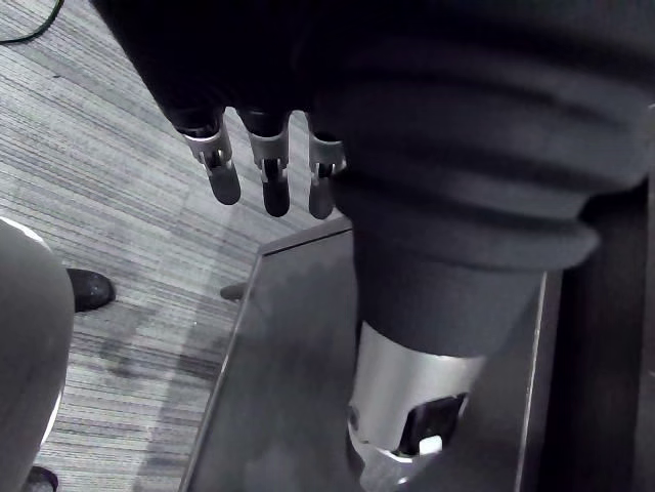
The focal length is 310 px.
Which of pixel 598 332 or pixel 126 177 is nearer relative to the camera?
pixel 598 332

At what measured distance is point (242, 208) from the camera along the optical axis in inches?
25.00

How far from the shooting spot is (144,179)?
1.798 ft

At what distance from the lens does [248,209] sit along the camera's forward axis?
2.097 feet

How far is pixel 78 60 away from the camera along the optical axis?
510 mm

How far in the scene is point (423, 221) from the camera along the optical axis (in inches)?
1.97

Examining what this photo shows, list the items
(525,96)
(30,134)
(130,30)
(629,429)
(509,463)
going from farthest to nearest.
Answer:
(30,134) → (509,463) → (629,429) → (130,30) → (525,96)

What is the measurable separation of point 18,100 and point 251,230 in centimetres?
40.3

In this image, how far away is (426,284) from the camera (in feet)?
0.183

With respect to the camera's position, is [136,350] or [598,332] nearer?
[598,332]

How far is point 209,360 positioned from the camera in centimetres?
58.6

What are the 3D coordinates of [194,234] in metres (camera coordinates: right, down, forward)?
(-0.267, -0.039, 0.583)

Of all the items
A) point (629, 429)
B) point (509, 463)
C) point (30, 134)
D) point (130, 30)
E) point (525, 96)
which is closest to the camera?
point (525, 96)

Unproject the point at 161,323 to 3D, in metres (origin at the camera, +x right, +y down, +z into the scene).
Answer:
(-0.310, 0.120, 0.547)

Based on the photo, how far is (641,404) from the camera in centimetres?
9.4

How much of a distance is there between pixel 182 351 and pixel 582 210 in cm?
60.9

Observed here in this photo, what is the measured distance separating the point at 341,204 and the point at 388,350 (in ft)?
0.104

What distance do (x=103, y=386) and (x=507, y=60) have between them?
65.4cm

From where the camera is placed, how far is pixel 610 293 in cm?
11.1

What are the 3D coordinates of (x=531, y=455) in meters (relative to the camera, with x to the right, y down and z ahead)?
(0.072, 0.074, 0.115)

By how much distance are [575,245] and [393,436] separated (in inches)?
2.31

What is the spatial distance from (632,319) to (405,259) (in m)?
0.101

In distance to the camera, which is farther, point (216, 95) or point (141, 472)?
point (141, 472)
